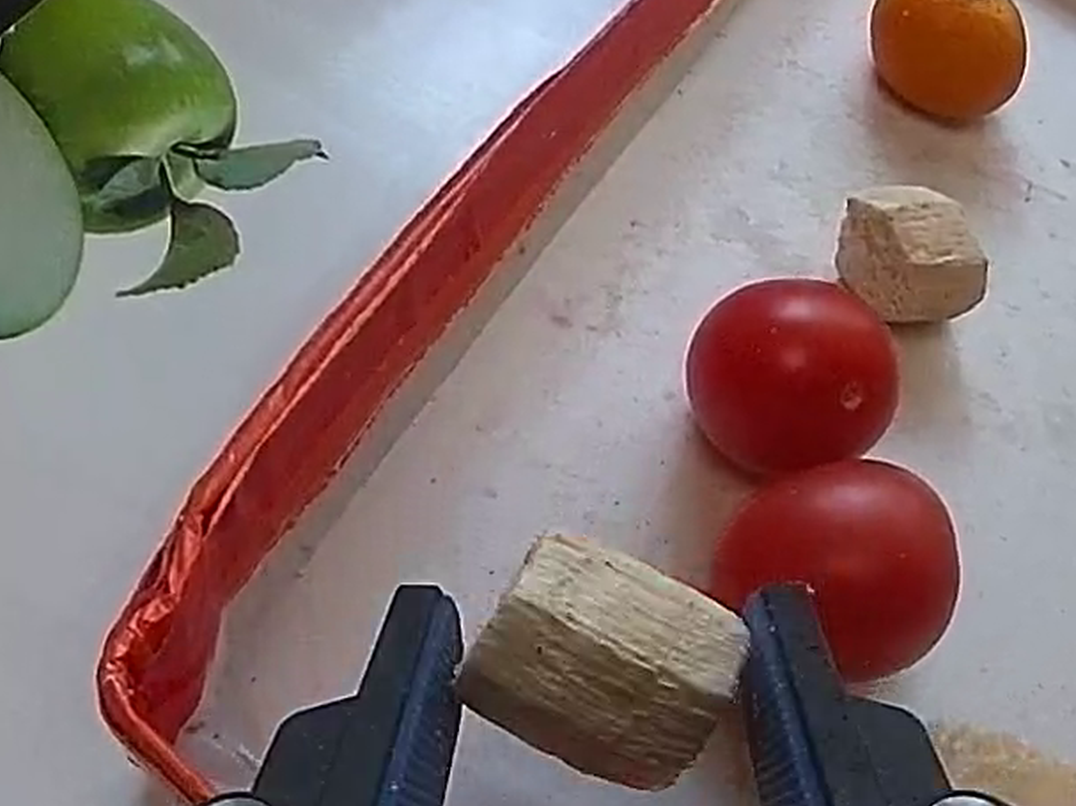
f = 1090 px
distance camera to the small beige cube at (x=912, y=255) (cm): 17.7
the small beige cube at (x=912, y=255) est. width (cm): 2.6
